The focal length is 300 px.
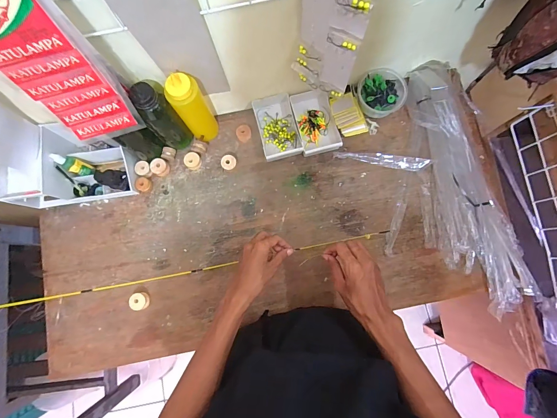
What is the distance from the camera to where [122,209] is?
2.126 feet

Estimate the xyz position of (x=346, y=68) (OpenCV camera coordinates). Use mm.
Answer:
(111, -229, 487)

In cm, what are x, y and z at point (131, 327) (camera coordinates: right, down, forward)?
(-30.1, 24.4, 61.2)

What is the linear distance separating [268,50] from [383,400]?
0.547 meters

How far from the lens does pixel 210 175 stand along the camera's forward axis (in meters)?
0.659

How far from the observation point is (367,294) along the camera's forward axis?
45.0 centimetres

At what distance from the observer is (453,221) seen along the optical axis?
0.595m

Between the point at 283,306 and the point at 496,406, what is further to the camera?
the point at 496,406

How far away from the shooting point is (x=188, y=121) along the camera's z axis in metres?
0.590

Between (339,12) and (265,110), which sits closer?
(339,12)

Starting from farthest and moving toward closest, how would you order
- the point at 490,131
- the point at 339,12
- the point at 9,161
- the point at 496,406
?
the point at 496,406, the point at 490,131, the point at 9,161, the point at 339,12

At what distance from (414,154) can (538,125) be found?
0.228 m

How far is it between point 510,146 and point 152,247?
0.814 m

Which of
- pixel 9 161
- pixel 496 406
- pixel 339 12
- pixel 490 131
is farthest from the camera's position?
pixel 496 406

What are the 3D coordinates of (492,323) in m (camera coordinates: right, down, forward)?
(0.577, 0.307, 0.803)

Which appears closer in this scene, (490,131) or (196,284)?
(196,284)

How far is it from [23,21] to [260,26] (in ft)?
0.977

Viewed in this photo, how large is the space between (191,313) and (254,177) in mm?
317

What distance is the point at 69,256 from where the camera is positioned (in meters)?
0.635

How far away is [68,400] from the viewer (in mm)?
1129

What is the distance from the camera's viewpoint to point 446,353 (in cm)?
121.7

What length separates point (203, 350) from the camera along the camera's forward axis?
43.2 cm

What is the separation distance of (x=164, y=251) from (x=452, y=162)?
0.624 metres
